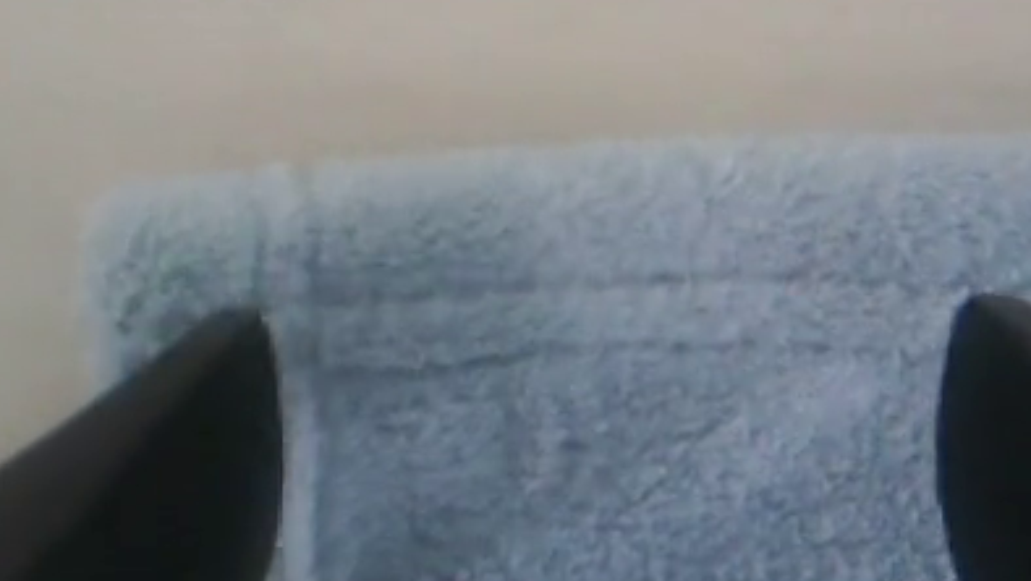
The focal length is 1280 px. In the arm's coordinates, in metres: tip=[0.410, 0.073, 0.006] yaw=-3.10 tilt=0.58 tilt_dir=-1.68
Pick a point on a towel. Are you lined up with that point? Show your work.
Towel: pixel (613, 535)
Spot straight below the gripper: (611, 448)
Error right in the picture ≈ 0.001 m
Error up in the picture ≈ -0.009 m
Picture right, in the arm's axes = (cos(yaw), sin(yaw)) = (cos(-3.10), sin(-3.10)) = (-0.999, -0.042)
Picture up, in the arm's axes = (-sin(yaw), cos(yaw)) = (0.042, -0.999)
Move = error right × picture right + error up × picture up = 0.001 × (-0.999, -0.042) + (-0.009) × (0.042, -0.999) = (-0.001, 0.009) m
Goal = tip + move = (0.410, 0.073) + (-0.001, 0.009) = (0.409, 0.082) m
Length of the move = √((-0.001)² + 0.009²) = 0.009 m
Lined up (within 0.02 m)? 0.009 < 0.02, so yes
